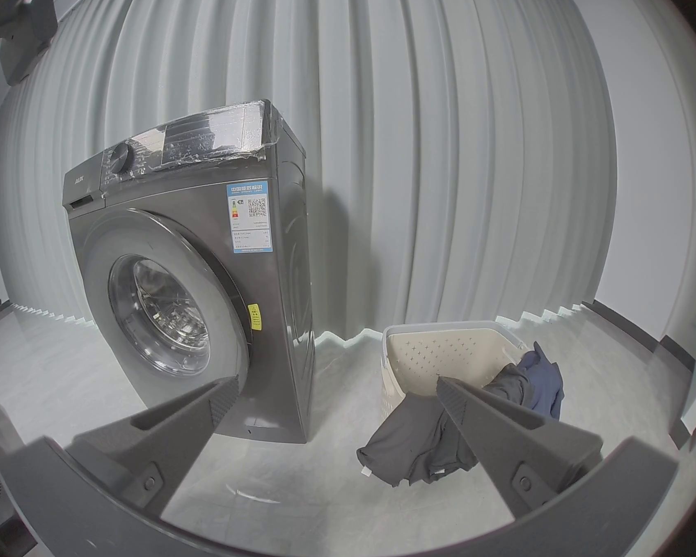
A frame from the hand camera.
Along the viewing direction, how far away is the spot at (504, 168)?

32.6 inches

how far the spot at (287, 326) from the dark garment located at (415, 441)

13.2 inches

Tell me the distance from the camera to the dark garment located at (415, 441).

13.5 inches

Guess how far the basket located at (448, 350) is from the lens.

24.1 inches

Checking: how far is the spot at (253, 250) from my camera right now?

12.7 inches

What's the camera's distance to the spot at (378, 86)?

27.3 inches

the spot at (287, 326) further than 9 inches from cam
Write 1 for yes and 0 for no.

1

